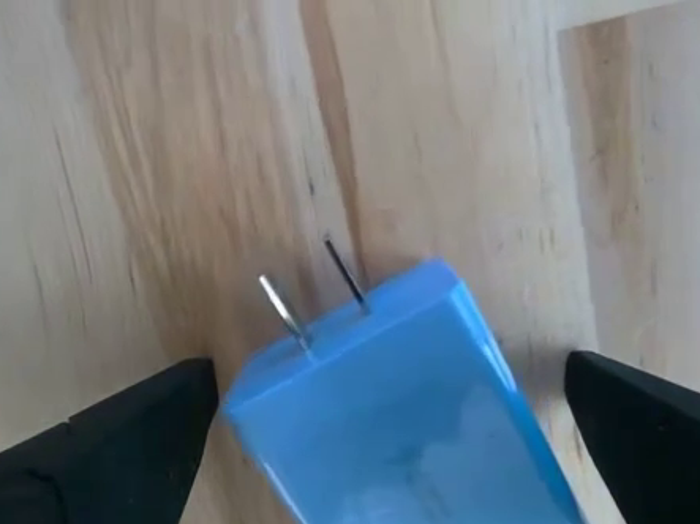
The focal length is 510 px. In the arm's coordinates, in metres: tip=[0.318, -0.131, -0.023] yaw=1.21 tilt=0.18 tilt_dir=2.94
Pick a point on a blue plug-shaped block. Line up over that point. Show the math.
Blue plug-shaped block: at (400, 426)
Spot straight below the gripper: (403, 369)
Offset right in the picture ≈ -0.003 m
Offset up in the picture ≈ 0.004 m
Picture right, in the arm's axes = (cos(yaw), sin(yaw)) = (cos(1.21), sin(1.21)) = (0.353, 0.936)
Picture up, in the arm's axes = (-sin(yaw), cos(yaw)) = (-0.936, 0.353)
Move = offset right * picture right + offset up * picture up = -0.003 * (0.353, 0.936) + 0.004 * (-0.936, 0.353) = (-0.005, -0.001) m
Target = tip + move = (0.318, -0.131) + (-0.005, -0.001) = (0.313, -0.132) m
Length of the move = sqrt((-0.005)^2 + (-0.001)^2) = 0.005 m
Lined up before moving (within 0.02 m)? 0.005 < 0.02, so yes
